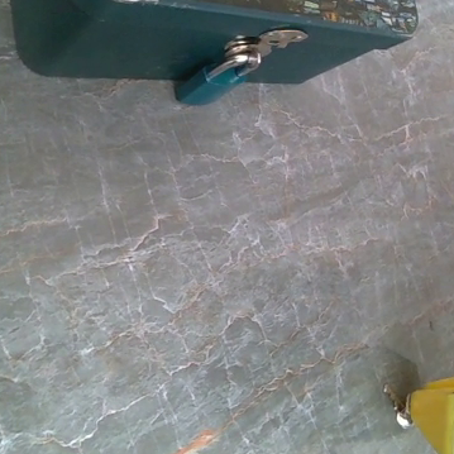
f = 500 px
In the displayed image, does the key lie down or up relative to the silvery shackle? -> down
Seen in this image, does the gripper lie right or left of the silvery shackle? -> left
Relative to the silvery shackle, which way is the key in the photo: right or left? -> right
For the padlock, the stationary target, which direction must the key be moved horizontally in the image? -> left
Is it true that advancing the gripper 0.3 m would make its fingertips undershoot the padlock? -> no
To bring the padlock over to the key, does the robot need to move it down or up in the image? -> down
